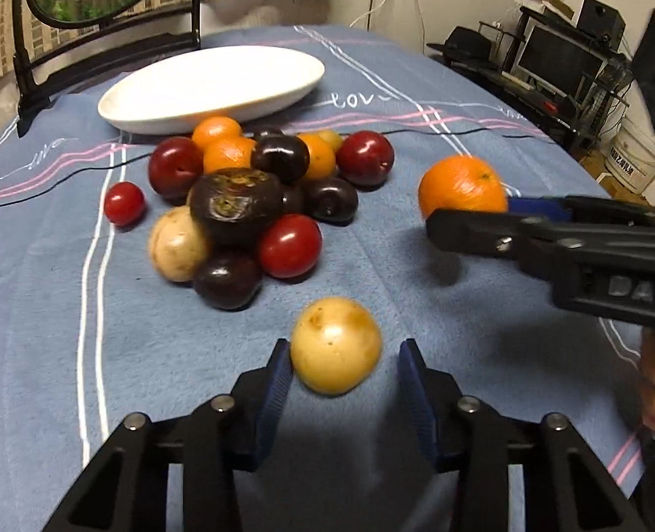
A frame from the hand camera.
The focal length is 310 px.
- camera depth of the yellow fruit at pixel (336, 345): 0.102 m
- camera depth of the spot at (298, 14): 0.867 m
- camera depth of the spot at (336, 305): 0.111 m
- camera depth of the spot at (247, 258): 0.136 m
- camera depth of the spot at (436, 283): 0.159 m
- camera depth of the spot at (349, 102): 0.289 m
